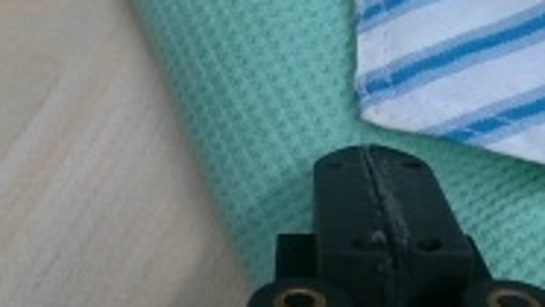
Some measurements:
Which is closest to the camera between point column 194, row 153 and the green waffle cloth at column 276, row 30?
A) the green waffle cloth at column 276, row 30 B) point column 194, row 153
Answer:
A) the green waffle cloth at column 276, row 30
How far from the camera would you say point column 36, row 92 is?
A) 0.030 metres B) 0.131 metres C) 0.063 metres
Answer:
B) 0.131 metres
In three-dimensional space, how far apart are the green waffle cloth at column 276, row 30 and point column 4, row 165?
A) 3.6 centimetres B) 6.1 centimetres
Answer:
B) 6.1 centimetres
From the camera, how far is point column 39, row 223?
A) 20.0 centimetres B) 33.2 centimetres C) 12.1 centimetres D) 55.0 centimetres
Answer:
C) 12.1 centimetres
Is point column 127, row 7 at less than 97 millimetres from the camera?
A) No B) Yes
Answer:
A) No
